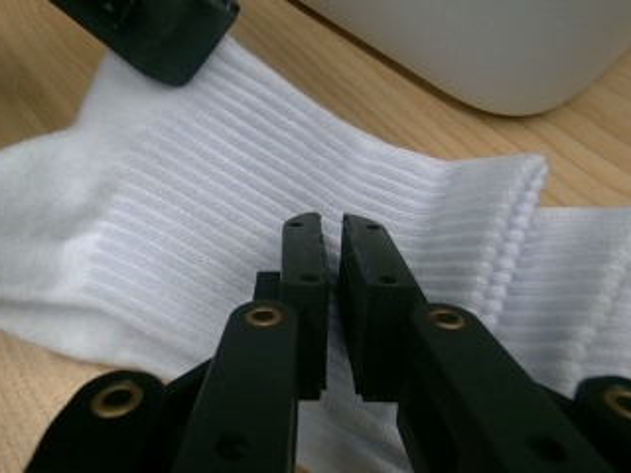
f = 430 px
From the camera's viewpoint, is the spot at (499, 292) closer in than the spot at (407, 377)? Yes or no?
no

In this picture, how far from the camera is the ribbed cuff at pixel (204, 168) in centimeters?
11.0 cm

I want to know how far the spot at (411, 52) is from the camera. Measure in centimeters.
15.2 cm

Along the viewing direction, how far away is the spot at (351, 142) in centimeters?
12.6 cm

